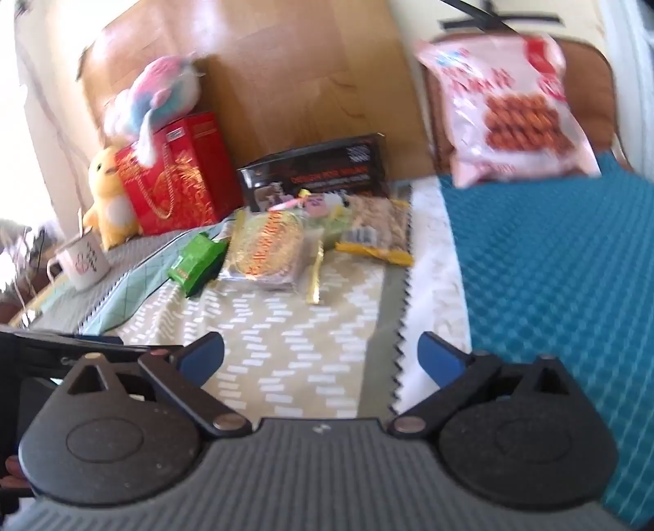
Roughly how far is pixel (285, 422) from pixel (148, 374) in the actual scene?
About 4.1 cm.
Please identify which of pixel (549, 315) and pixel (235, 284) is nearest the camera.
Pixel (549, 315).
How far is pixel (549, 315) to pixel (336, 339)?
About 13.7 cm.
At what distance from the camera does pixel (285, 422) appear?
About 5.8 cm.
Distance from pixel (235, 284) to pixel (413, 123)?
About 37.7 cm.
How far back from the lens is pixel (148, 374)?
About 6.9 cm.
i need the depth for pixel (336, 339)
About 18.7 cm.
